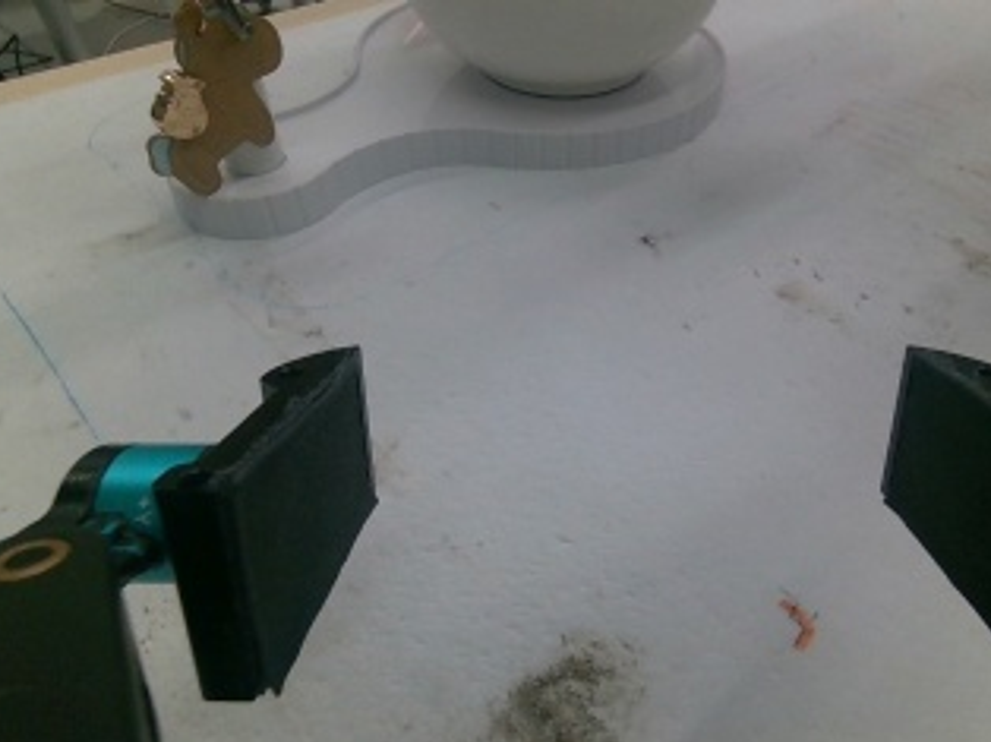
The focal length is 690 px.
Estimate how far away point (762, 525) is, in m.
0.166
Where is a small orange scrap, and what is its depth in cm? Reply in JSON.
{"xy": [796, 614], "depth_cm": 15.1}
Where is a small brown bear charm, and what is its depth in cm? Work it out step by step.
Pixel: (213, 115)
Edges: (157, 93), (264, 104)
Span in pixels = √((264 - 157)² + (104 - 93)²) = 108 px
Actual span ≈ 3.2 cm
Distance = focal length · actual span / span in pixels = 690 · 3.2 / 108 = 20.4 cm
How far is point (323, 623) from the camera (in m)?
0.145
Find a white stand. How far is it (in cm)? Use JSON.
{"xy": [421, 118], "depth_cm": 26.8}
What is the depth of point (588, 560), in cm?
15.8
